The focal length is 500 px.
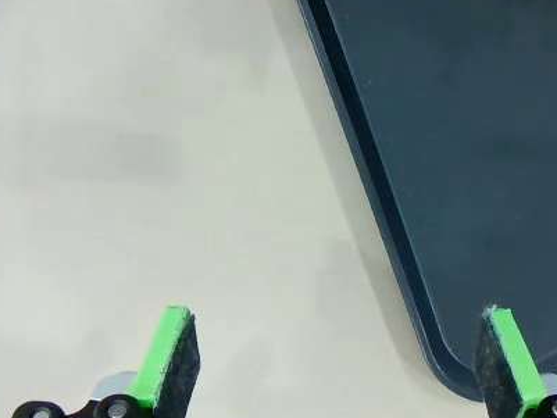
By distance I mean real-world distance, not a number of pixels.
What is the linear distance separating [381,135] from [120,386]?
0.601ft

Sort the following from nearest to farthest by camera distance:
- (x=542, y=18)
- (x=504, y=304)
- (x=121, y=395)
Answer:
(x=121, y=395)
(x=542, y=18)
(x=504, y=304)

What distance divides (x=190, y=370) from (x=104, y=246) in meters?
0.153

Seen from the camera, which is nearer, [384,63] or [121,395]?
[121,395]

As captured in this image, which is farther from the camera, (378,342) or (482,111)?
(378,342)

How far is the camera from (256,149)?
0.253 metres

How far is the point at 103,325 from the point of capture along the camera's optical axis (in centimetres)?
27.1

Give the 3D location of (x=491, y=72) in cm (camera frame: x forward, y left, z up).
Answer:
(23.9, -11.1, 7.1)

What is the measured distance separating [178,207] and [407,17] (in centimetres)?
15.4

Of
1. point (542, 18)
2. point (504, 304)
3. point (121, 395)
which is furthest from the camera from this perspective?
point (504, 304)

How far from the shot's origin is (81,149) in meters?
0.255

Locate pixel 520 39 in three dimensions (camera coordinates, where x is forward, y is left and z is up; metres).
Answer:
(0.236, -0.128, 0.090)

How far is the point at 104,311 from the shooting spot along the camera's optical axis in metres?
0.270

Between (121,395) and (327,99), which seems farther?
(327,99)

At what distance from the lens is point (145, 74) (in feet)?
0.813

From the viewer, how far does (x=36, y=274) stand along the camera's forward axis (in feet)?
0.878

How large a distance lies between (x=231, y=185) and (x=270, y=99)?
4.8 centimetres

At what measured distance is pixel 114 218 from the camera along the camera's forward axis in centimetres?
26.1

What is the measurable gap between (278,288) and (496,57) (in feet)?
0.554

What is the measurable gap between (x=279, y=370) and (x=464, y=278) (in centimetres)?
11.4

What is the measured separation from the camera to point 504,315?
11.7 centimetres

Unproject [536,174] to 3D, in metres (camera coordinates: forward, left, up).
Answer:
(0.247, -0.140, 0.018)

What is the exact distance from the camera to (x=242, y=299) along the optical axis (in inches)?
10.47
